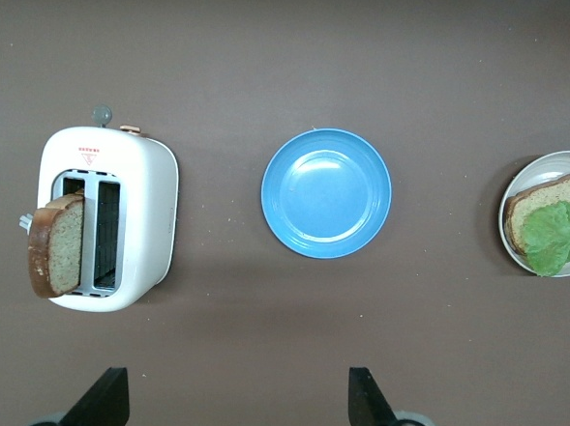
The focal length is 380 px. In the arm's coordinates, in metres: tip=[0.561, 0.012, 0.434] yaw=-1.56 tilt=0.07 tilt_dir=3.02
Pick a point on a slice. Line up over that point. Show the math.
Slice: pixel (54, 237)
Spot straight below the gripper: (259, 228)
Error right in the image: about -0.203 m
Error up in the image: about 0.028 m (measured in the arm's xy plane; from this camera angle, the point appears below the landing spot)
Image right, in the arm's axes = (cos(yaw), sin(yaw)) = (cos(-1.56), sin(-1.56)) = (0.011, -1.000)
Image up, in the arm's axes = (-sin(yaw), cos(yaw)) = (1.000, 0.011)
Move = error right * image right + error up * image up = -0.203 * (0.011, -1.000) + 0.028 * (1.000, 0.011) = (0.026, 0.203) m
Target = tip + move = (0.561, 0.012) + (0.026, 0.203) = (0.587, 0.215) m
Distance to move = sqrt(0.026^2 + 0.203^2) = 0.205 m
Lined up before moving (within 0.02 m)? 0.205 >= 0.02, so no
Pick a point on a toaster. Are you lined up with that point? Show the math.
Toaster: pixel (126, 171)
Spot straight below the gripper: (259, 228)
Error right in the image: about -0.148 m
Error up in the image: about 0.094 m
Image right, in the arm's axes = (cos(yaw), sin(yaw)) = (cos(-1.56), sin(-1.56)) = (0.011, -1.000)
Image up, in the arm's axes = (-sin(yaw), cos(yaw)) = (1.000, 0.011)
Move = error right * image right + error up * image up = -0.148 * (0.011, -1.000) + 0.094 * (1.000, 0.011) = (0.092, 0.149) m
Target = tip + move = (0.561, 0.012) + (0.092, 0.149) = (0.653, 0.161) m
Distance to move = sqrt(0.092^2 + 0.149^2) = 0.175 m
Lined up (within 0.02 m)? 0.175 >= 0.02, so no
